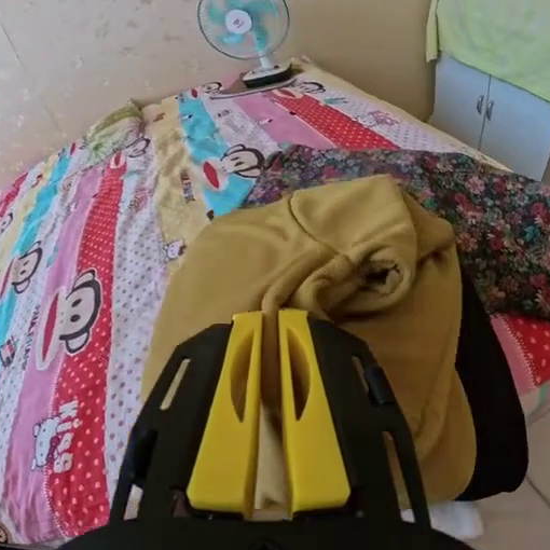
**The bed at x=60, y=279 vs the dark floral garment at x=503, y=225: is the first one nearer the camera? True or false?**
false

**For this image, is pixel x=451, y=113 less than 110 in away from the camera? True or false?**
true

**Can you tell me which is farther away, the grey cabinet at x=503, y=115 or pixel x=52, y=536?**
the grey cabinet at x=503, y=115

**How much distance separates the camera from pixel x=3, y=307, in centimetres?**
71.9 cm

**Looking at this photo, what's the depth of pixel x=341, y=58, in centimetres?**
152.4 cm

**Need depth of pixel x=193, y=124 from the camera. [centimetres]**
118.4 cm

